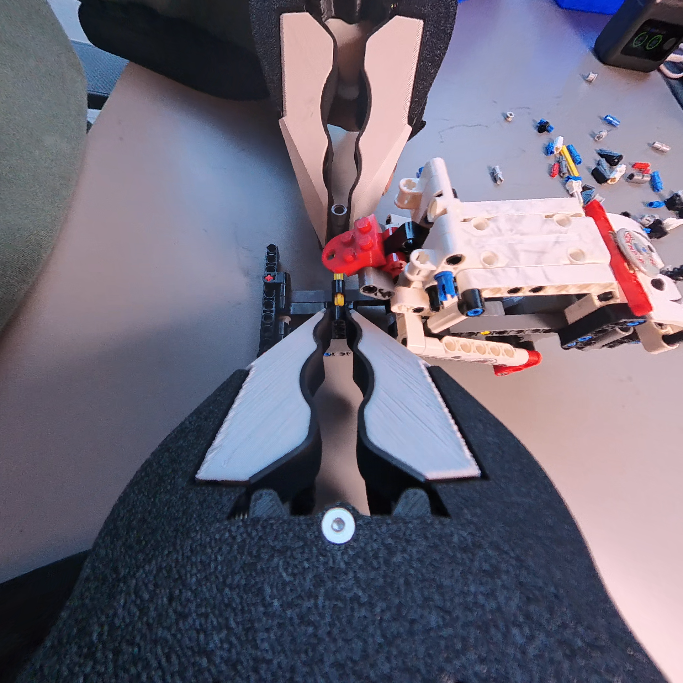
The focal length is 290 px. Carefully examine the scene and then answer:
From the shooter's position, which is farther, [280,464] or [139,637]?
[280,464]

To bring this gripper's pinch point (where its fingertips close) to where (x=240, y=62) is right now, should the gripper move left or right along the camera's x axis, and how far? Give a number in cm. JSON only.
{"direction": "left", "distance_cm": 8.2}

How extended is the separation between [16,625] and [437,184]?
212 mm

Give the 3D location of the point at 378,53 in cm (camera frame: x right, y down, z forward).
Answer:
(1.7, -13.2, 13.1)

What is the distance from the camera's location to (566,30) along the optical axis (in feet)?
1.219

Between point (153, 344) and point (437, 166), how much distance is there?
16.4cm

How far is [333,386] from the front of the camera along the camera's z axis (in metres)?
0.164

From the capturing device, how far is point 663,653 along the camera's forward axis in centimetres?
13.6

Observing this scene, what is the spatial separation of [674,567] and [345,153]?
13.13 inches

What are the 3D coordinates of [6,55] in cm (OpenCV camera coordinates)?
(-18.9, -16.2, 16.2)

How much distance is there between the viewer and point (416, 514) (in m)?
0.057

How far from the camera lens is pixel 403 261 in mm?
105

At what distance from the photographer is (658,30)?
318 millimetres

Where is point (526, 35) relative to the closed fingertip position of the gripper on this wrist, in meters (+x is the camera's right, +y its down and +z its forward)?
(0.227, -0.363, 0.200)

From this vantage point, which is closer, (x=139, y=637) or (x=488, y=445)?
(x=139, y=637)

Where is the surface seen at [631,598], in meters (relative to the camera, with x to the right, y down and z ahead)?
(0.145, 0.128, 0.143)

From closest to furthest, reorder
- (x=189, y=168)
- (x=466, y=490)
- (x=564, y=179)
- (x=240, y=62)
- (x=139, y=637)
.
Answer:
(x=139, y=637) → (x=466, y=490) → (x=189, y=168) → (x=240, y=62) → (x=564, y=179)

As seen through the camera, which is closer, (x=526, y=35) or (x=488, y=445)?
(x=488, y=445)

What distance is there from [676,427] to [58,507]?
13.49 inches

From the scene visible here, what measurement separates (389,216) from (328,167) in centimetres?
4.8

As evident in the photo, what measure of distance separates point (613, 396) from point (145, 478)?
249mm

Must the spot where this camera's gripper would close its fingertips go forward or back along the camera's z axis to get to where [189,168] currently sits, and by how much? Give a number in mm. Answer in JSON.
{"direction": "forward", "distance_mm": 56}

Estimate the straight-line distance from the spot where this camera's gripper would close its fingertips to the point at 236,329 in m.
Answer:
0.064

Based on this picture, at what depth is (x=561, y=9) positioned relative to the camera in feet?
1.288

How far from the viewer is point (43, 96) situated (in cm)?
17.8

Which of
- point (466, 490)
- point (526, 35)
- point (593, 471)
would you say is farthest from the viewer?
point (526, 35)

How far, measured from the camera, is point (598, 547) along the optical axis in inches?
5.89
